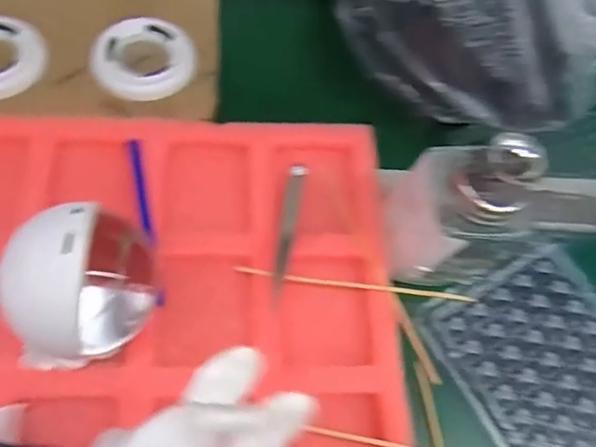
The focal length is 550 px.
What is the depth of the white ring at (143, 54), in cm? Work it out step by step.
Opposite edges: (90, 59), (197, 59)
Real span across the line of sight ≈ 7.7 cm
Span in the image = 197 - 90 = 107 px
Depth = focal length · real span / span in the image = 550 · 7.7 / 107 = 39.6 cm
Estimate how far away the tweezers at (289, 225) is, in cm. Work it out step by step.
Opposite edges: (300, 164), (273, 302)
Real span across the line of sight ≈ 8.5 cm
Span in the image = √((300 - 273)² + (302 - 164)²) = 141 px
Depth = focal length · real span / span in the image = 550 · 8.5 / 141 = 33.2 cm
